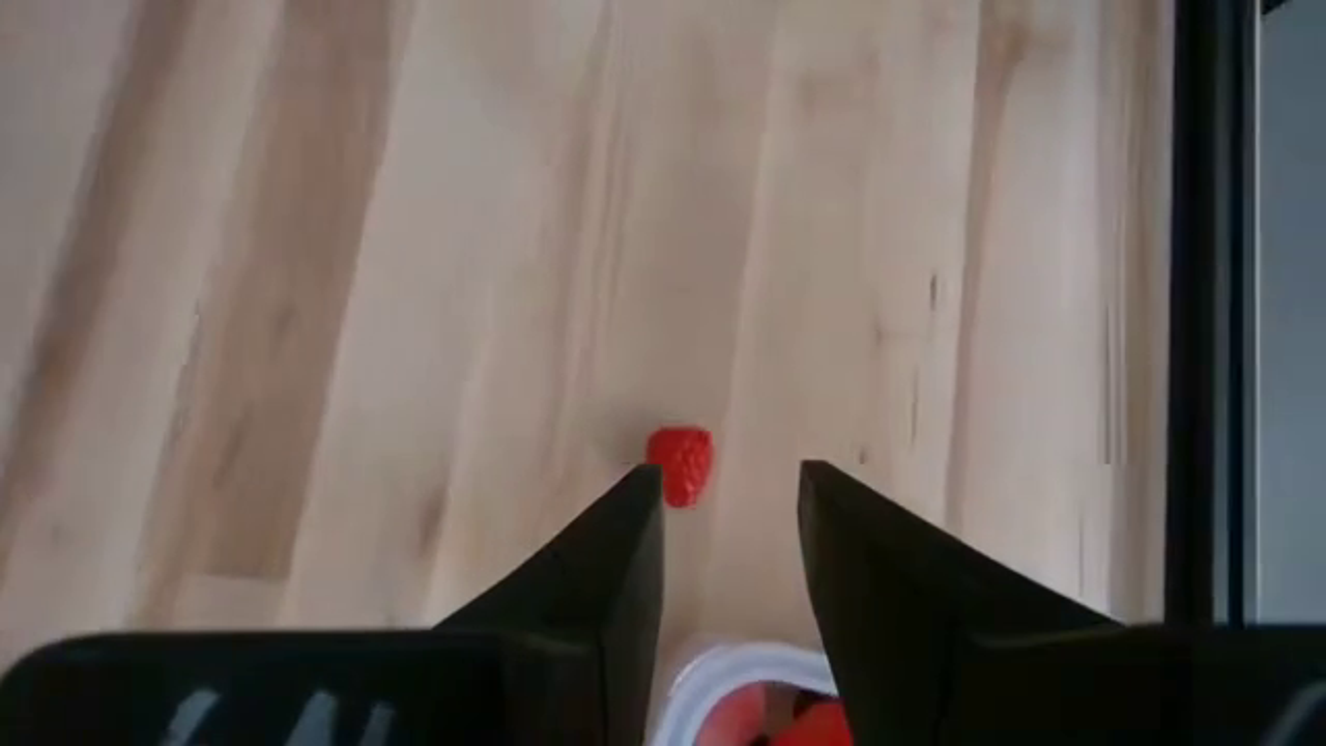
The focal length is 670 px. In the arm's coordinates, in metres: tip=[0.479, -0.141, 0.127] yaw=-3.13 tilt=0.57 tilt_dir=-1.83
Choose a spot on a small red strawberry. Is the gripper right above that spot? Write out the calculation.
Small red strawberry: at (680, 463)
Spot straight below the gripper: (643, 494)
Offset right in the picture ≈ 0.010 m
Offset up in the picture ≈ 0.010 m
Picture right, in the arm's axes = (cos(yaw), sin(yaw)) = (cos(-3.13), sin(-3.13)) = (-1.000, -0.012)
Picture up, in the arm's axes = (-sin(yaw), cos(yaw)) = (0.012, -1.000)
Move = offset right × picture right + offset up × picture up = 0.010 × (-1.000, -0.012) + 0.010 × (0.012, -1.000) = (-0.010, -0.010) m
Goal = tip + move = (0.479, -0.141) + (-0.010, -0.010) = (0.469, -0.151) m
Length of the move = √((-0.010)² + (-0.010)²) = 0.014 m
Lined up (within 0.02 m)? 0.014 < 0.02, so yes
